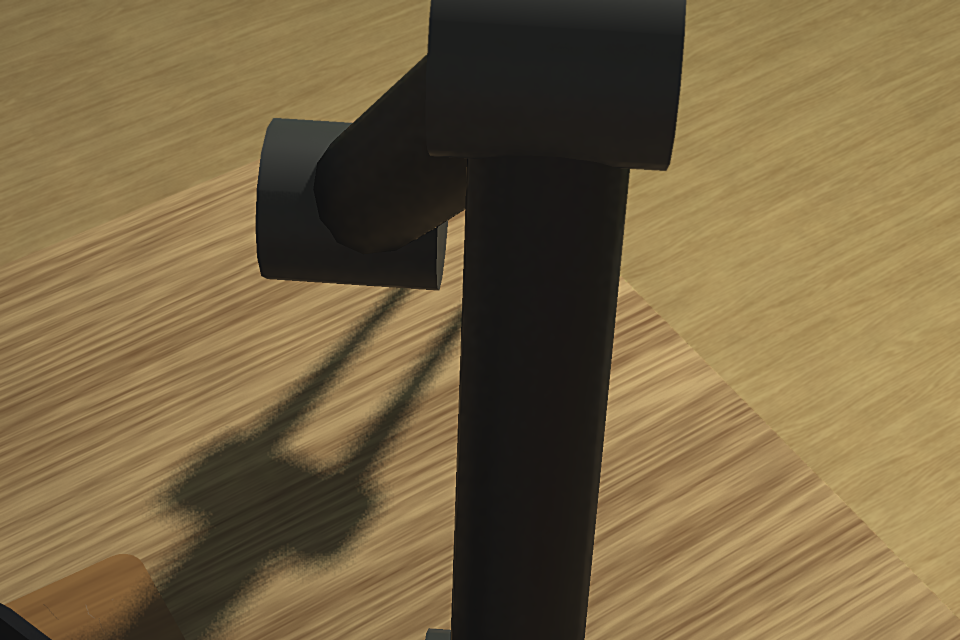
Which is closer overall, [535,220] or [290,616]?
[535,220]

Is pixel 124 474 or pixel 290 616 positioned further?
pixel 124 474

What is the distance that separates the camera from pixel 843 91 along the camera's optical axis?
2.59m

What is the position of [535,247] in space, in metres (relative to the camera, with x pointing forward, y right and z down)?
(0.585, 0.019, -0.025)

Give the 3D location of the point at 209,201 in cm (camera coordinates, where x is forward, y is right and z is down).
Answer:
(116.3, -18.7, -8.2)

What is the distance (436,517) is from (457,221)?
24.8cm

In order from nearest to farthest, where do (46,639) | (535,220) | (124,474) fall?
(535,220), (46,639), (124,474)

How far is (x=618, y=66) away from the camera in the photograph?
1.764ft

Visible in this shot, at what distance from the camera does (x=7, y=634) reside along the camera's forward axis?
0.90 m

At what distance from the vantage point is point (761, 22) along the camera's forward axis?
8.858 feet

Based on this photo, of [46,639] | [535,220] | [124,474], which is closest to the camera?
[535,220]

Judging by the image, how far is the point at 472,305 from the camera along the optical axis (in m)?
0.62

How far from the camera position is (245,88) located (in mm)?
2569

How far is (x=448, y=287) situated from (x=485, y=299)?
1.661 ft

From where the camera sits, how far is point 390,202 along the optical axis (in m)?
0.68

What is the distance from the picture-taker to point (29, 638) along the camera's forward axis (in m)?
0.88

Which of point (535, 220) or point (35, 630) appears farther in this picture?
point (35, 630)

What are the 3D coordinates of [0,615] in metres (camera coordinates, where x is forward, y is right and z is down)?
(0.893, -0.254, 0.157)

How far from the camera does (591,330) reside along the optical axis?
0.61 m

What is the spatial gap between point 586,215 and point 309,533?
45.0 centimetres

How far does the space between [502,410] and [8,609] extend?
39.1 cm

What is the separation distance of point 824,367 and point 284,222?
156.0 cm

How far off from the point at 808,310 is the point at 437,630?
62.63 inches
